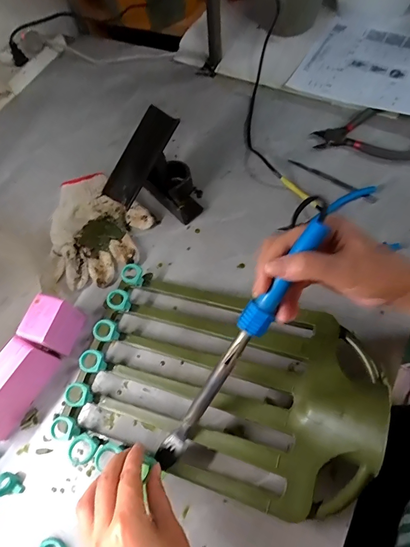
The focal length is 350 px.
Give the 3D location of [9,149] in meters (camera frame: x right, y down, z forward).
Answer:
(-0.395, -0.251, 0.717)

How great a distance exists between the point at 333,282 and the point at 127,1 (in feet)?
2.642

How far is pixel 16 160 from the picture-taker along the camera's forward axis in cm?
71.1

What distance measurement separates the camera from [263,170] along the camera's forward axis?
1.770 feet

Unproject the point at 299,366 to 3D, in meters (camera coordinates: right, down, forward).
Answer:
(0.108, 0.107, 0.408)

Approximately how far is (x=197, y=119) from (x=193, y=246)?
0.277 m

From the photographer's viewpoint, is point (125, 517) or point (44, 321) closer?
point (125, 517)

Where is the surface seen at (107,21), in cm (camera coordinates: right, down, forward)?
(-23.3, -60.4, 85.1)

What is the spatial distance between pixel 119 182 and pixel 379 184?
0.372 metres

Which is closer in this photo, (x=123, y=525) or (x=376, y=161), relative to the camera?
(x=123, y=525)

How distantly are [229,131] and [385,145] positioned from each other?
24.7 cm

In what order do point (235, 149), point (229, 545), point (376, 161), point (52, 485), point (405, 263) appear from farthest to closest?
point (235, 149) > point (376, 161) > point (52, 485) > point (229, 545) > point (405, 263)

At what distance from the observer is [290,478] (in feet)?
1.066

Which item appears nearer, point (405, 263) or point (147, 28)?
point (405, 263)

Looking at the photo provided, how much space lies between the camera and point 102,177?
56.2cm

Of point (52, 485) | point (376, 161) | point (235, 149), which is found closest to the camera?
point (52, 485)

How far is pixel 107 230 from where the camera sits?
52.7 centimetres

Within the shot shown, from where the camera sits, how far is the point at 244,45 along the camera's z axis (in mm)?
677

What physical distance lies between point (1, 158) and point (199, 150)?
414 mm

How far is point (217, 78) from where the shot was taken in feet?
2.289

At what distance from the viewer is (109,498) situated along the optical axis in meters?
0.291

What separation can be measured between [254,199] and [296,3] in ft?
1.260

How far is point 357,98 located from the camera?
584 mm
